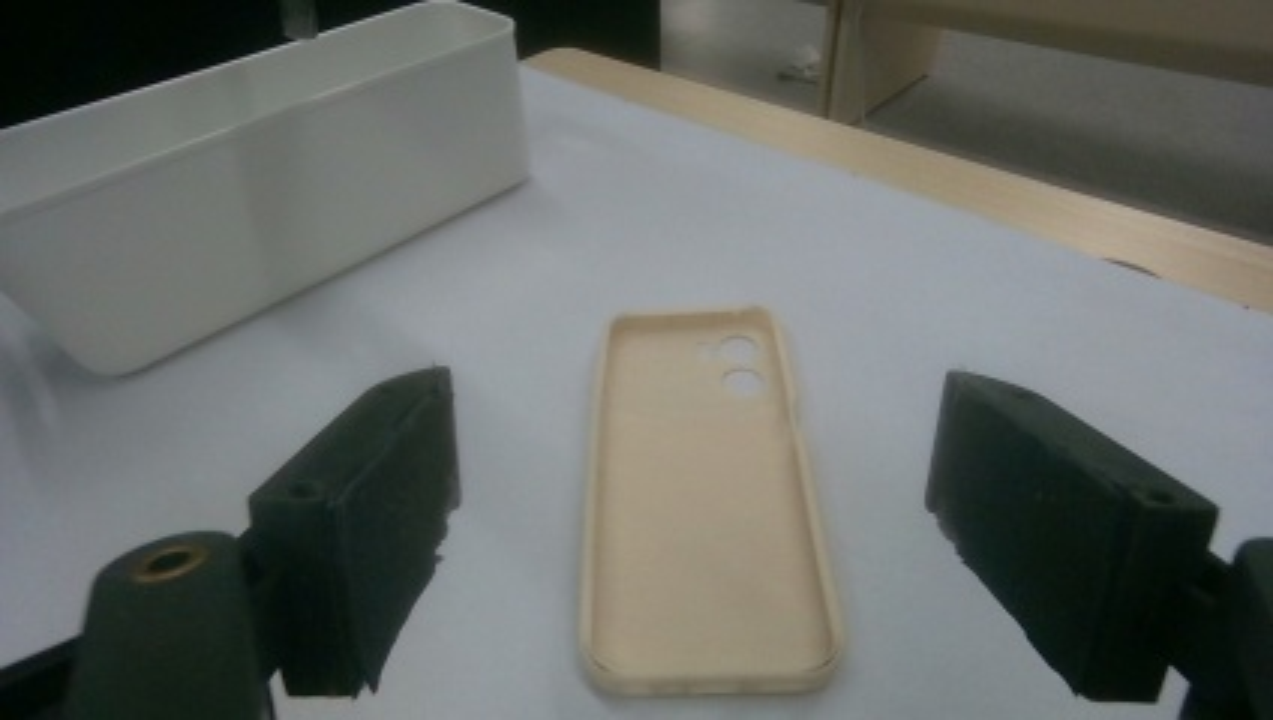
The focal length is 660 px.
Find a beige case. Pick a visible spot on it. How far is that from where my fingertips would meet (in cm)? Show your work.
Where the fingertips would meet: at (687, 398), depth ≈ 11.2 cm
Beige case: at (710, 610), depth ≈ 21.2 cm
Forward = object depth − fingertip depth = 21.2 − 11.2 = 10.0 cm
Right of the fingertips ≈ 1.5 cm
Down from the fingertips ≈ 7.5 cm
Total distance = √(forward² + right² + down²) = √(10.0² + 1.5² + 7.5²) = 12.6 cm
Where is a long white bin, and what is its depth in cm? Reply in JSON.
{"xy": [208, 187], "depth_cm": 29.7}
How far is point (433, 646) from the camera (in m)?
0.212
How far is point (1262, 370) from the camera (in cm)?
26.1
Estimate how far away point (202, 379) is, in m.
0.314
